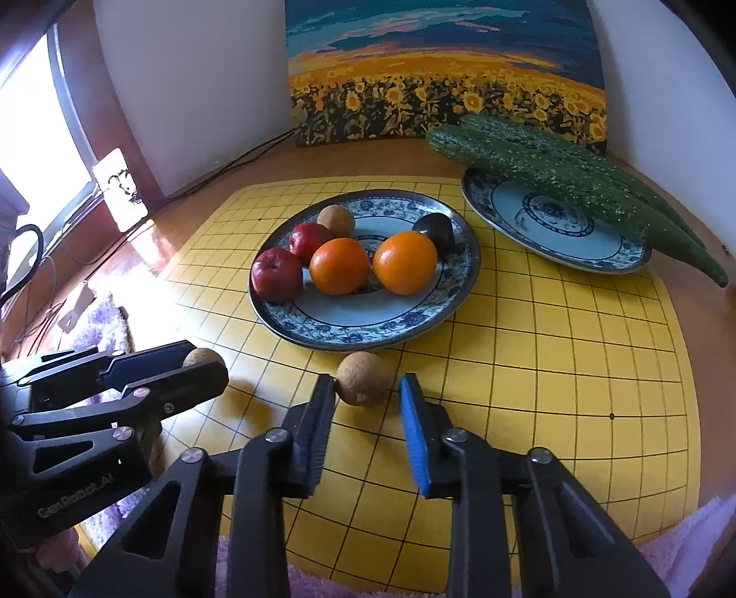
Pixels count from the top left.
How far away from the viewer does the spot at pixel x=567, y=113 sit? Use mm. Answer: 253
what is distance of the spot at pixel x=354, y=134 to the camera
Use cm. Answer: 36.4
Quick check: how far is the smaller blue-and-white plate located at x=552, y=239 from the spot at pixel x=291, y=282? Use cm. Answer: 18.0
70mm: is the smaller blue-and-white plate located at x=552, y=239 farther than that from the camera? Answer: yes
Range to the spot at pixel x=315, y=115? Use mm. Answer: 356
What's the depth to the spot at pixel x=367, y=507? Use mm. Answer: 98
